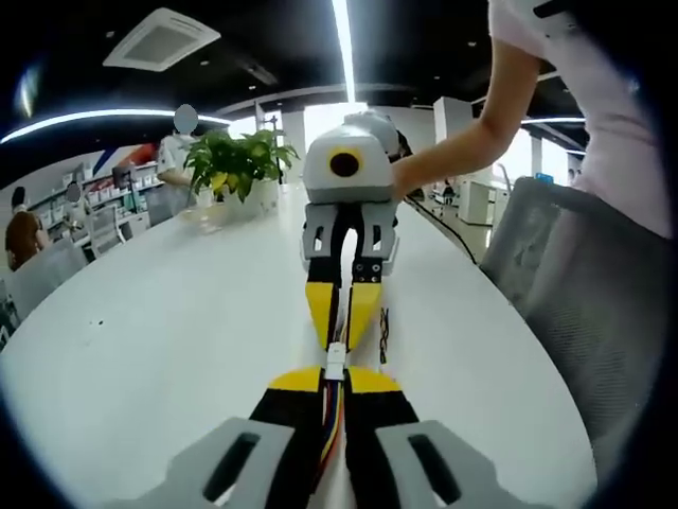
ok so the white oval table at pixel <158, 318> and the potted plant at pixel <238, 158>, which one is further away from the camera in this shot
=> Between the white oval table at pixel <158, 318> and the potted plant at pixel <238, 158>, the one lying at greater depth is the potted plant.
Quick one: the white connector at pixel <336, 358> or pixel <265, 160>, which is farther out from the camera?
=> Of pixel <265, 160> and the white connector at pixel <336, 358>, the more distant from the viewpoint is pixel <265, 160>.
How far is the potted plant at pixel <238, 158> to the white oval table at pixel <158, 318>?
=> The distance of the potted plant at pixel <238, 158> from the white oval table at pixel <158, 318> is about 51.5 cm.
How far back from the lens is pixel <333, 335>?
=> Relative to the camera, pixel <333, 335> sits at a depth of 15.4 cm.
What depth would a depth sensor at the camera report for pixel <180, 103>?
=> The depth at pixel <180, 103> is 322.0 cm.
How far from the camera would you say pixel <446, 189> is?
=> Looking through the camera, pixel <446, 189> is about 392.8 cm away.
